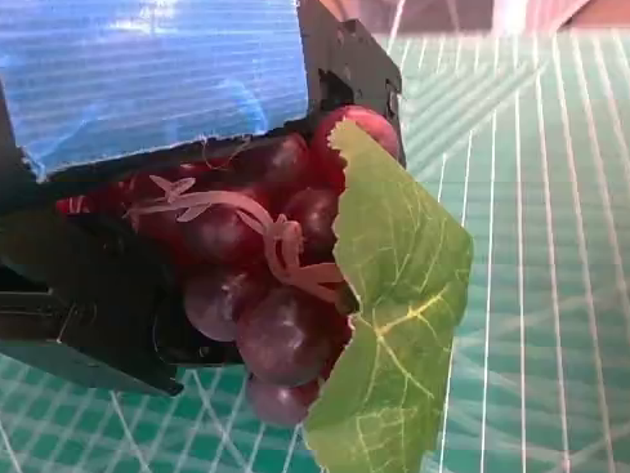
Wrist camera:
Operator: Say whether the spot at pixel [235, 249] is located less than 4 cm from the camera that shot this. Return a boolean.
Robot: false
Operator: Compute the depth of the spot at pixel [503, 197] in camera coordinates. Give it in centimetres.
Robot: 18.5 cm
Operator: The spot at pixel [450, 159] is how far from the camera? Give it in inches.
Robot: 8.1 in
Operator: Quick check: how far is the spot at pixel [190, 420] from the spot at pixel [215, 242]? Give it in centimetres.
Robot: 6.6 cm
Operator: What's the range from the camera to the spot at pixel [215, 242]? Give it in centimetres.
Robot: 9.9 cm
